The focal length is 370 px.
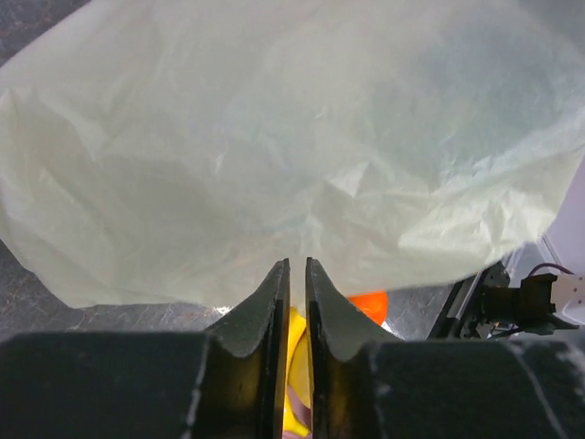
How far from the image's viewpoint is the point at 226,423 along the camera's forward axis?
52 mm

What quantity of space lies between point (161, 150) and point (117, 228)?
5.8 cm

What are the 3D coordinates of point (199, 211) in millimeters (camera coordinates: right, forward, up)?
(-48, 195, 4)

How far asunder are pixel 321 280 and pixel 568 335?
38.69 inches

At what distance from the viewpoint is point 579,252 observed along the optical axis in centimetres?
83.5

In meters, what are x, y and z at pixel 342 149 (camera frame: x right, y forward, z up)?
(0.023, 0.168, 0.032)

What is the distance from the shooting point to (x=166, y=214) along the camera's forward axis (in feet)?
0.66

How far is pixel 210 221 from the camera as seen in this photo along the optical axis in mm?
195

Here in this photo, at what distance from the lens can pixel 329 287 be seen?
0.358 feet

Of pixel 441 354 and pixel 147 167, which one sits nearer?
pixel 441 354

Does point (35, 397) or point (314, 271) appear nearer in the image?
point (35, 397)

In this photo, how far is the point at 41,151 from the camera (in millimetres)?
197

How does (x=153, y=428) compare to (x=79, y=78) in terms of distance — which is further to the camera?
(x=79, y=78)

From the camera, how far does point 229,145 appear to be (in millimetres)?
179

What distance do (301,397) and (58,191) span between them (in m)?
0.31

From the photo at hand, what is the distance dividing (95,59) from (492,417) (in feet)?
0.73

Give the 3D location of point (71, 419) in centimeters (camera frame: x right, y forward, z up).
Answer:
(-1.8, 3.0, -1.6)

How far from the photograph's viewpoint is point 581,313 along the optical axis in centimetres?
50.2

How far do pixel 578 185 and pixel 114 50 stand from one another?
2.833ft

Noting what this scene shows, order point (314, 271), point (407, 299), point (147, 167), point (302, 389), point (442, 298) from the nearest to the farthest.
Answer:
point (314, 271) < point (147, 167) < point (302, 389) < point (407, 299) < point (442, 298)

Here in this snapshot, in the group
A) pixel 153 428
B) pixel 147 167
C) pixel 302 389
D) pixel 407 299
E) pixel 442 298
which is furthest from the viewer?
pixel 442 298

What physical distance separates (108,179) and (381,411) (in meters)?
0.20

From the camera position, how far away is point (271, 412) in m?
0.08
